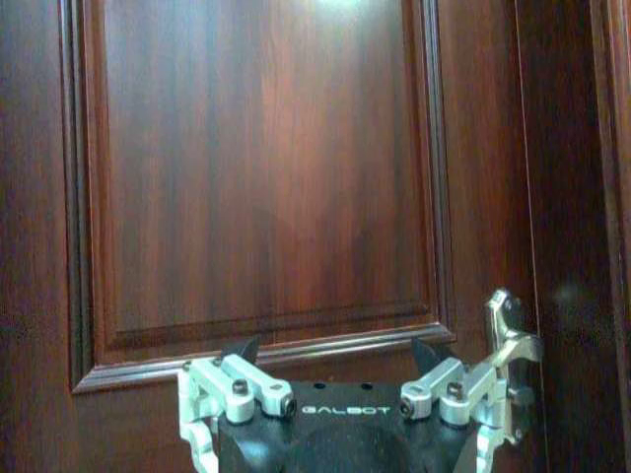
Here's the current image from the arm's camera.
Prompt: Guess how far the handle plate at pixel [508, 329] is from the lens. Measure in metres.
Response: about 0.395 m

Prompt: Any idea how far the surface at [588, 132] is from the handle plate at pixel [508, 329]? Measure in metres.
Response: about 0.185 m

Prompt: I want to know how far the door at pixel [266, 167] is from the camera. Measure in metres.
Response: about 0.376 m

